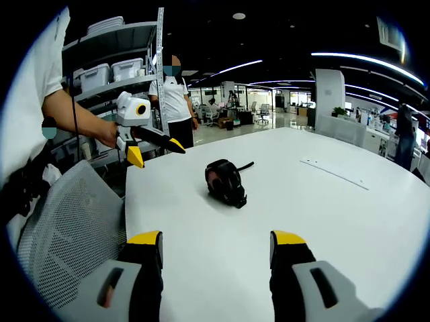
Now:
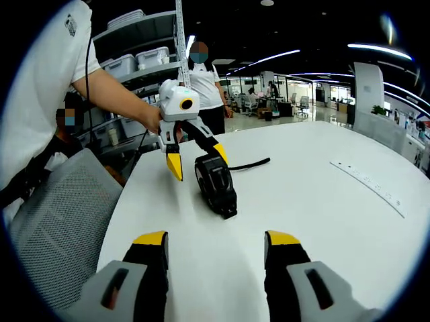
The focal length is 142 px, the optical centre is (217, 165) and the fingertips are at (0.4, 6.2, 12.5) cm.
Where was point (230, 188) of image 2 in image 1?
[240, 185]
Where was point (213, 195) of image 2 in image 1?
[228, 191]
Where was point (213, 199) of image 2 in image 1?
[228, 194]
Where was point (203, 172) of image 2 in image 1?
[219, 174]
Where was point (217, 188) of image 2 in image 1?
[233, 185]
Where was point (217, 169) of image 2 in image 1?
[232, 170]
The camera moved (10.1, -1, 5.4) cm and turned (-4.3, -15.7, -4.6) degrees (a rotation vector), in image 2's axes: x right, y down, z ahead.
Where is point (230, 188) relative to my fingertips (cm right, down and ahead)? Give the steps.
Same point in image 1: (240, 185)
Lens distortion: small
Without the rotation = (240, 185) rotated by (4.3, 15.7, 4.6) degrees = (281, 179)
Disparity in x = 281 - 230 = 51 px
Pixels from centre = 281 - 217 = 64 px
Depth = (focal length * move right - pixels from centre * move ahead) / disparity = (142 * 10.1 - 64 * 5.4) / 51 = (1434.2 - 345.6) / 51 = 1088.6 / 51 = 21.3 cm
Right of the camera: about 1.9 cm
Down from the camera: about 3.6 cm
Offset = (right, down, depth) - fingertips = (1.9, 3.6, 21.3) - (0.4, 6.2, 12.5) = (1.5, -2.6, 8.8) cm
Is that point where the fingertips would close? no
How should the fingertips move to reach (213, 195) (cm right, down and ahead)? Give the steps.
Same point in image 1: (228, 191)
Lens distortion: small
Without the rotation = (228, 191) rotated by (4.3, 15.7, 4.6) degrees = (267, 184)
Disparity in x = 267 - 213 = 54 px
Pixels from centre = 267 - 217 = 50 px
Depth = (focal length * move right - pixels from centre * move ahead) / disparity = (142 * 10.1 - 50 * 5.4) / 54 = (1434.2 - 270) / 54 = 1164.2 / 54 = 21.6 cm
Right of the camera: about -0.6 cm
Down from the camera: about 4.7 cm
Offset = (right, down, depth) - fingertips = (-0.6, 4.7, 21.6) - (0.4, 6.2, 12.5) = (-1.0, -1.5, 9.1) cm
Is that point where the fingertips would close? no
